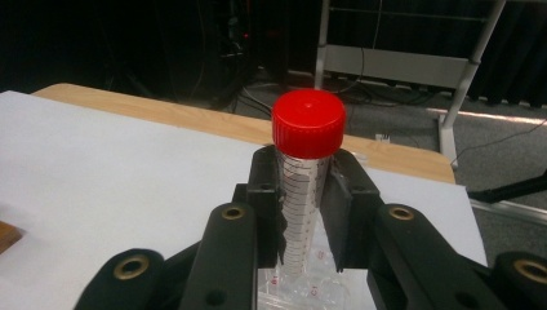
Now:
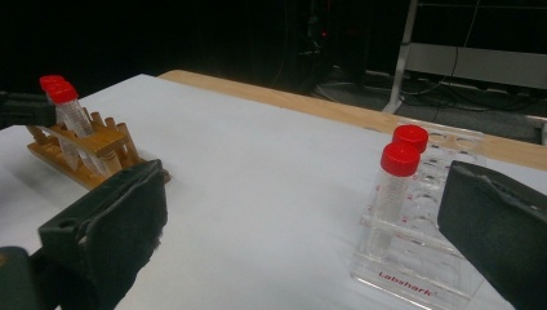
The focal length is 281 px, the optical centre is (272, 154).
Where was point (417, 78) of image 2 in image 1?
[337, 77]
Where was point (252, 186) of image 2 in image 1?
[131, 233]
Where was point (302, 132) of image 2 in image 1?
[199, 156]
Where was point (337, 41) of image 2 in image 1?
[259, 43]
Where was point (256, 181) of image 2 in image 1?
[136, 225]
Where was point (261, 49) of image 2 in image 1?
[178, 53]
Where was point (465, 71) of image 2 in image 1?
[375, 71]
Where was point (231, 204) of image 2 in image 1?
[100, 262]
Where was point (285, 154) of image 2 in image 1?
[176, 185]
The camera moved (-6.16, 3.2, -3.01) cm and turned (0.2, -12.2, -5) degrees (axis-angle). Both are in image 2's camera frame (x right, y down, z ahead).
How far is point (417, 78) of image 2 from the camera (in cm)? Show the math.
In image 1: (337, 77)
Lens distortion: small
Without the rotation = (337, 77) rotated by (-0.2, 12.2, 5) degrees = (411, 81)
Disparity in x = 411 − 417 = -6 px, too small to triangulate
Estimated depth ≈ 200.2 cm
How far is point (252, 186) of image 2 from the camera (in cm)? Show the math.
In image 1: (131, 233)
Lens distortion: small
Without the rotation = (131, 233) rotated by (-0.2, 12.2, 5) degrees = (194, 219)
Disparity in x = 194 − 252 = -58 px
Pixels from centre = 194 − 272 = -78 px
Depth = (focal length × move right − pixels from centre × move ahead) / disparity = (281 × (-6.16) − (-78) × (-3.01)) / (-58) = (-1730.96 − 234.78) / (-58) = -1965.74 / (-58) = 33.9 cm
